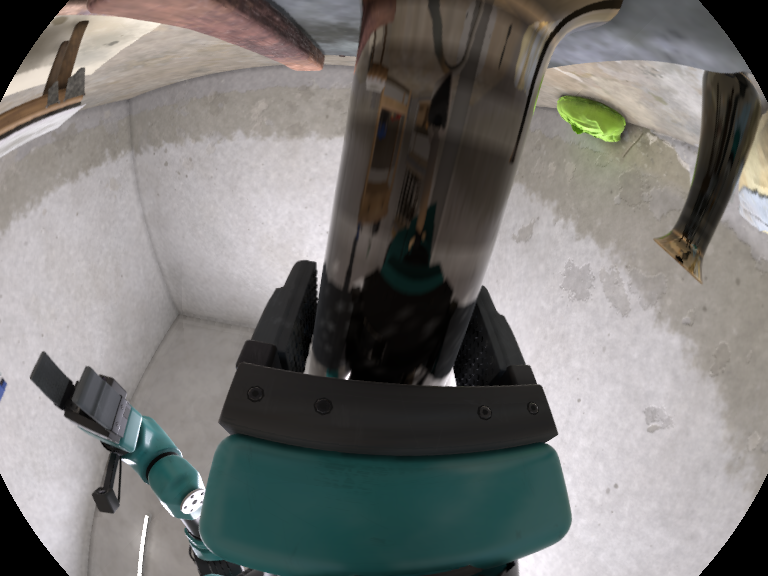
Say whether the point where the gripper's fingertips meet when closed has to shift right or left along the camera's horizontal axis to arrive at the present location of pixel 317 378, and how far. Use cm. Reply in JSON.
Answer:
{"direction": "left", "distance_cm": 2.0}

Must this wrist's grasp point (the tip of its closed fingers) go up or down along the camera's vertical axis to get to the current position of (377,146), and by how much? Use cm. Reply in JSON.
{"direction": "up", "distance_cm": 3.9}

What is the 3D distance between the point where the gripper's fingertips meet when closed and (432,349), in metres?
0.052

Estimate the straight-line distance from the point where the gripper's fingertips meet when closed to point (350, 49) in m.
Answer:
0.251

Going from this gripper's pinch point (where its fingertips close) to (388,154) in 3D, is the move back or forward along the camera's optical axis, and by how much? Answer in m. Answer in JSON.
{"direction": "back", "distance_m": 0.079}

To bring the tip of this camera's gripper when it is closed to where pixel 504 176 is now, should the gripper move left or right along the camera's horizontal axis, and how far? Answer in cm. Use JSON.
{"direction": "right", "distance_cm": 2.7}

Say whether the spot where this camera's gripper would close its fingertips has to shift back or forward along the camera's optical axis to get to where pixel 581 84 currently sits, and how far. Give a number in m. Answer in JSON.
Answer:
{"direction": "forward", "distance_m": 0.326}

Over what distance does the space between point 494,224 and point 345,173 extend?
0.139ft

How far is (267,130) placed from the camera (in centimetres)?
145.2

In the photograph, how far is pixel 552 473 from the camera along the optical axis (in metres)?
0.046

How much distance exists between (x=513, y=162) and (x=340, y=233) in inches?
2.01

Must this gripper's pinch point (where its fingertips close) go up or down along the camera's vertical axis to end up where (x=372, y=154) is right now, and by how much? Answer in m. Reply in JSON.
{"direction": "up", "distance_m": 0.037}

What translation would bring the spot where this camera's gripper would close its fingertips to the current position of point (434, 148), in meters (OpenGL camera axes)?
(0.008, 0.036, 0.083)

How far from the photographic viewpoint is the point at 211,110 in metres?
1.278

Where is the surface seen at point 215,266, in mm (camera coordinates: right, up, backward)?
(-1665, 212, -2160)

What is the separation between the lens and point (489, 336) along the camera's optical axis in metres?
0.095

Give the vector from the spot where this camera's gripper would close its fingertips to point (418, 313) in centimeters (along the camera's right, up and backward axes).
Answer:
(0.7, -0.1, 5.9)

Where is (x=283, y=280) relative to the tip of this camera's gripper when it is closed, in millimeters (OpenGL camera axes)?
(-947, 77, -2159)

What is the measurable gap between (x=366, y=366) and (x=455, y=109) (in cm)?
8.0

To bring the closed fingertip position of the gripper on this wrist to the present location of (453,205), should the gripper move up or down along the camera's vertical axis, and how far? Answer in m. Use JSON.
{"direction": "up", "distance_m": 0.025}
